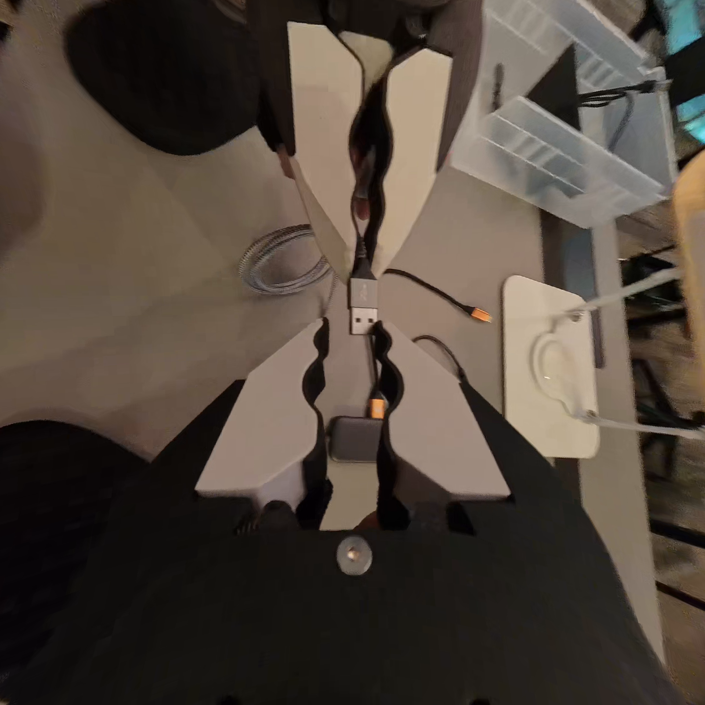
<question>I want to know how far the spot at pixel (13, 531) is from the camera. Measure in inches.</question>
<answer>6.7 in.</answer>
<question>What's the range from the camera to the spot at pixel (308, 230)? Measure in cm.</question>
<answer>20.5 cm.</answer>
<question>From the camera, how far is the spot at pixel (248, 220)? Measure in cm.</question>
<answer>27.1 cm.</answer>
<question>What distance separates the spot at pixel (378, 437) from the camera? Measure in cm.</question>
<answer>27.3 cm.</answer>
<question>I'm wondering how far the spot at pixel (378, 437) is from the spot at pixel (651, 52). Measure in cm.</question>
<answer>419.6 cm.</answer>
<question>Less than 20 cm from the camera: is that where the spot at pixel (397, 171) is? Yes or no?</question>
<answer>Yes.</answer>
